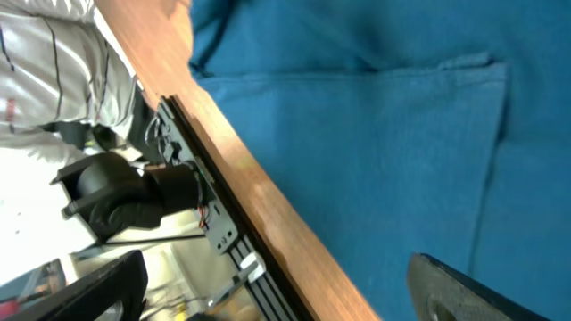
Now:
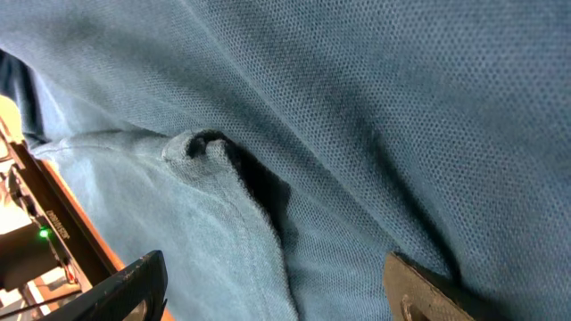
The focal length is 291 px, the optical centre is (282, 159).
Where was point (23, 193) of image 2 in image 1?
[170, 140]
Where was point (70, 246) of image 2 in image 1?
[215, 189]
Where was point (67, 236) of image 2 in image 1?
[212, 180]
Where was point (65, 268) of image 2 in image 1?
[204, 210]
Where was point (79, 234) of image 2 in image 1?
[220, 183]
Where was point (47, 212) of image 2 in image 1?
[196, 157]
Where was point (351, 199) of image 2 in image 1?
out of view
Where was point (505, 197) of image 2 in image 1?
out of view
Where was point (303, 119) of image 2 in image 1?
out of view
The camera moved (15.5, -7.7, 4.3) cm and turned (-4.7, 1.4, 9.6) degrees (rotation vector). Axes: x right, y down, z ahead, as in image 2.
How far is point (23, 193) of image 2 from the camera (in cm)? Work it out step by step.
Same point in image 1: (170, 140)
Lens distortion: small
Corrected for the turn = (170, 140) rotated by (4.7, -1.4, -9.6) degrees = (157, 136)
Parallax in x = 157 - 23 = 134 px
Pixels from centre = 157 - 282 = -125 px
Depth = (focal length × move right - pixels from centre × move ahead) / parallax = (291 × 15.5 - (-125) × 4.3) / 134 = (4510.5 - (-537.5)) / 134 = 5048 / 134 = 37.7 cm
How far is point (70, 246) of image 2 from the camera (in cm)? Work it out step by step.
Same point in image 1: (215, 189)
Lens distortion: small
Corrected for the turn = (215, 189) rotated by (4.7, -1.4, -9.6) degrees = (212, 177)
Parallax in x = 212 - 70 = 142 px
Pixels from centre = 212 - 282 = -70 px
Depth = (focal length × move right - pixels from centre × move ahead) / parallax = (291 × 15.5 - (-70) × 4.3) / 142 = (4510.5 - (-301)) / 142 = 4811.5 / 142 = 33.9 cm
